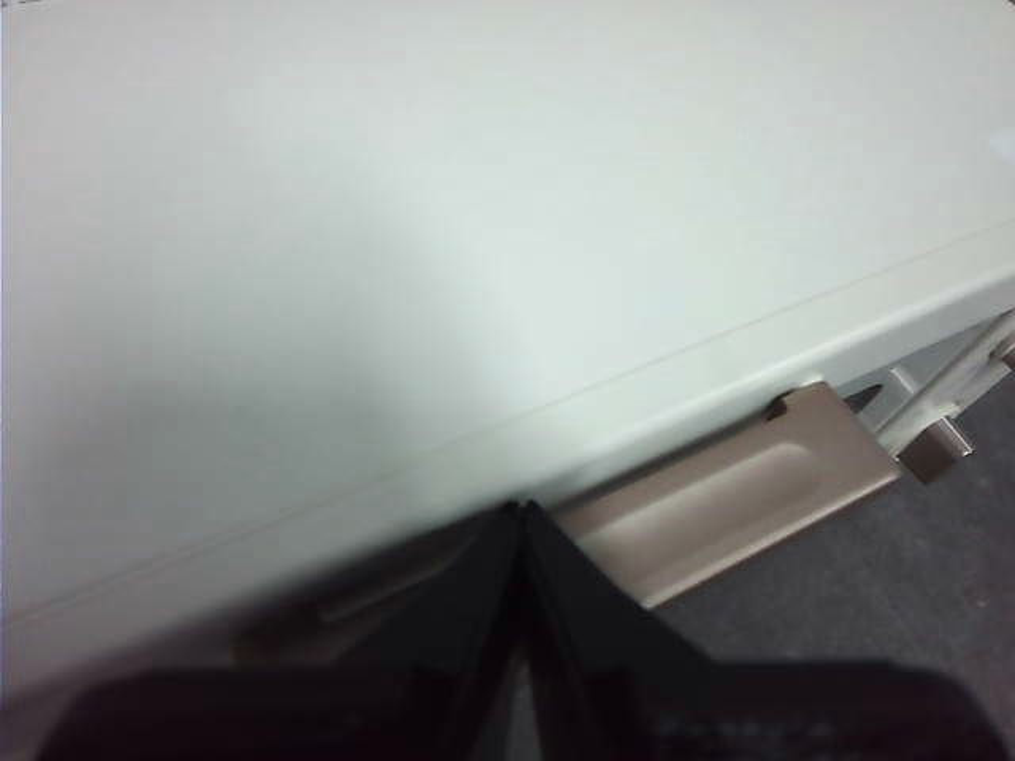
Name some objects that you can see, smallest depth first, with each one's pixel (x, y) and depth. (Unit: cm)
brown metal bracket: [657, 535]; 14.0 cm
white metal panel: [291, 286]; 14.9 cm

